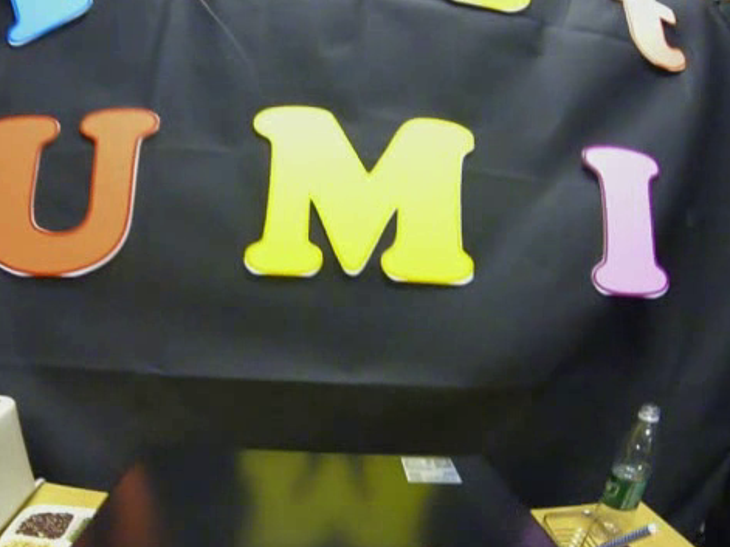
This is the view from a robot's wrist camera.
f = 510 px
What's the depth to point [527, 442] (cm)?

approx. 70.0 centimeters

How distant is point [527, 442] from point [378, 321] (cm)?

approx. 32.3 centimeters

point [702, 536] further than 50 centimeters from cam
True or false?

true

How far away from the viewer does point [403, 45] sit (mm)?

approx. 708 millimeters

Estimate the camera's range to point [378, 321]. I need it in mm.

approx. 669 millimeters

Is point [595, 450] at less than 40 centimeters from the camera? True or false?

false

